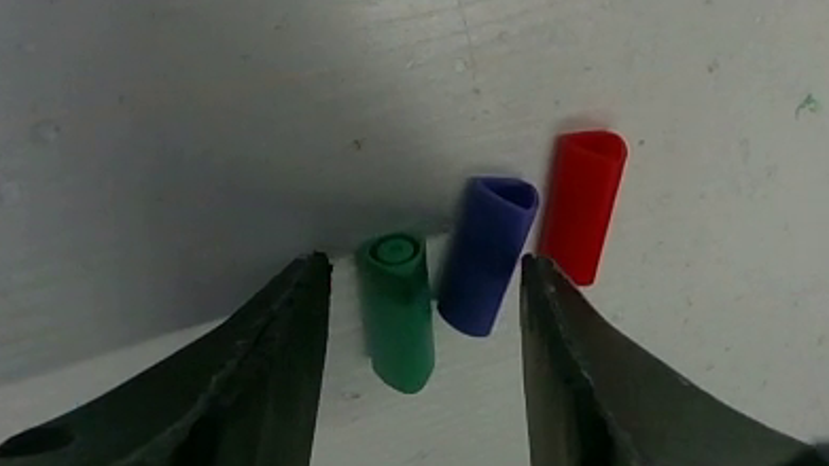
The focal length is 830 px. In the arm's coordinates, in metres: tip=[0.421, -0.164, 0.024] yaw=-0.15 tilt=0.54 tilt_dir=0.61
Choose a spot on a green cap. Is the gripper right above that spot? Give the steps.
Green cap: pixel (397, 310)
Spot straight below the gripper: (428, 253)
Error right in the image: about -0.007 m
Error up in the image: about -0.009 m
Image right, in the arm's axes = (cos(yaw), sin(yaw)) = (cos(-0.15), sin(-0.15)) = (0.989, -0.149)
Image up, in the arm's axes = (-sin(yaw), cos(yaw)) = (0.149, 0.989)
Move = error right * image right + error up * image up = -0.007 * (0.989, -0.149) + (-0.009) * (0.149, 0.989) = (-0.008, -0.008) m
New position = tip + move = (0.421, -0.164) + (-0.008, -0.008) = (0.413, -0.172) m
Length of the move = sqrt((-0.008)^2 + (-0.008)^2) = 0.011 m
Lined up (within 0.02 m)? 0.011 < 0.02, so yes
